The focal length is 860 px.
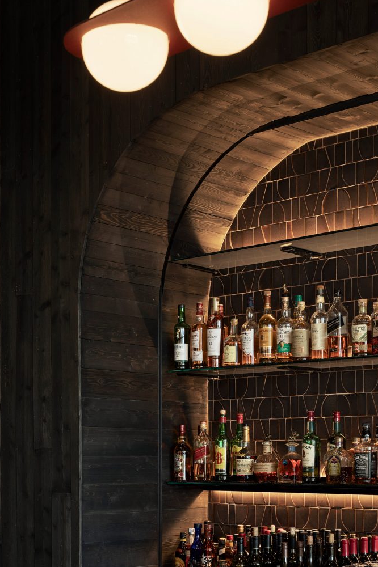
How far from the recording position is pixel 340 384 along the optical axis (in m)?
3.48

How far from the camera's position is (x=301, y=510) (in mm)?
3511

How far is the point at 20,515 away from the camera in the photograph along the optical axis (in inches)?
144

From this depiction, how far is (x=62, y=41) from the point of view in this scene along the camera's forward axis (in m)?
3.73

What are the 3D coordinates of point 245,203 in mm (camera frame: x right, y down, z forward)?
(259, -366, 3983)

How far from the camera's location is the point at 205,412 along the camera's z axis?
12.9 ft

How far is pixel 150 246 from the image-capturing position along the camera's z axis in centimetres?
378

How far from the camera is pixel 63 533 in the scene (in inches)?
135

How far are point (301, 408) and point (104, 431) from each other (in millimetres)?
822

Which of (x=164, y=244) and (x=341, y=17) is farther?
(x=164, y=244)

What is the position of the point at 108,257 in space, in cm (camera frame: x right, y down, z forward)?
(-34, -11, 363)

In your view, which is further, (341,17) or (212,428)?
(212,428)

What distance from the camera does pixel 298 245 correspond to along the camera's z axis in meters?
3.40

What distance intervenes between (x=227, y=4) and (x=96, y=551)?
2.50 m

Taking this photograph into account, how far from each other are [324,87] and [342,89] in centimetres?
7

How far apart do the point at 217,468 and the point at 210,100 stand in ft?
4.98

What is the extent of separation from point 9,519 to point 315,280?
1.66 meters

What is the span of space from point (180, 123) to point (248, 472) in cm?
144

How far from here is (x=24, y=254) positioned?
3807 millimetres

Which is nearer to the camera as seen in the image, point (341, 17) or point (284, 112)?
point (341, 17)

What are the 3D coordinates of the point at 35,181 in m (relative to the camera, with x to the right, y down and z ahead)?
(-0.68, -0.45, 3.80)
